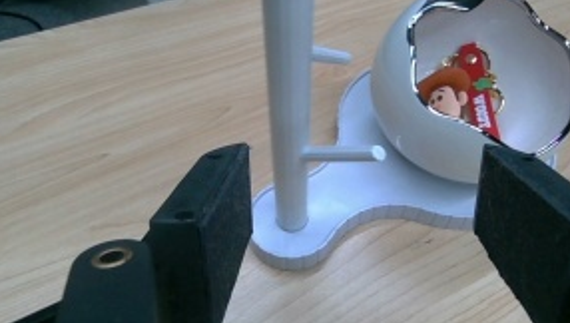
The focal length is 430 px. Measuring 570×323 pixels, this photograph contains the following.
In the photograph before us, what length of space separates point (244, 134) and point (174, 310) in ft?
0.879

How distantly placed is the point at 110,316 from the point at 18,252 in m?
0.266

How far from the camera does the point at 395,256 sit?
0.276 meters

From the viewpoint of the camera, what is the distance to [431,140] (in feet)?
0.796

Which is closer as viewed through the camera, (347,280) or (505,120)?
(347,280)

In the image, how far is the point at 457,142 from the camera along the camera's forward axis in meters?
0.233

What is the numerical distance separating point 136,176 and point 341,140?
149mm

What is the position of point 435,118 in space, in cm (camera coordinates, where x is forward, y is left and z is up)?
(23.2, -8.3, 2.4)

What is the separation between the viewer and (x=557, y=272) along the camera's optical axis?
71 mm

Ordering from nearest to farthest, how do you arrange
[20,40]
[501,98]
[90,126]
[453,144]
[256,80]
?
[453,144]
[501,98]
[90,126]
[256,80]
[20,40]

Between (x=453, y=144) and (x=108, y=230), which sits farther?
(x=108, y=230)

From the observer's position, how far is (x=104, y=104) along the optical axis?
0.361m

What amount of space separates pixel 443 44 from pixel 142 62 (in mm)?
258

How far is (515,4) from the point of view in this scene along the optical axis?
28.0 centimetres

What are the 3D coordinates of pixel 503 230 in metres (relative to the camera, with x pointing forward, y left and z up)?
(0.089, -0.047, -0.015)

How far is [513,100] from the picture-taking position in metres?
0.312

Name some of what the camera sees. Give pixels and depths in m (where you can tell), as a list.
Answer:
- bowl [499,126]
- post [285,62]: 0.173 m

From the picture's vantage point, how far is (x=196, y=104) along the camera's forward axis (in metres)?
0.361
